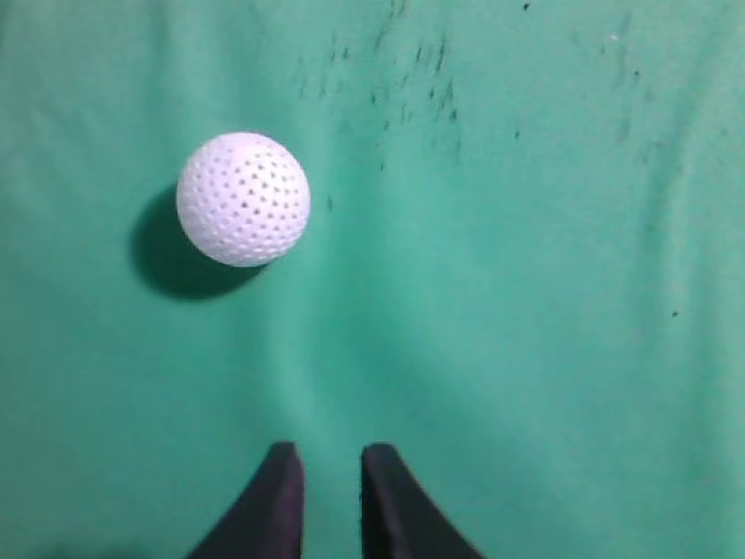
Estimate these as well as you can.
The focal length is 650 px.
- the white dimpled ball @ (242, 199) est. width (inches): 1.5
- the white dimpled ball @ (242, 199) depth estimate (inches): 7.1
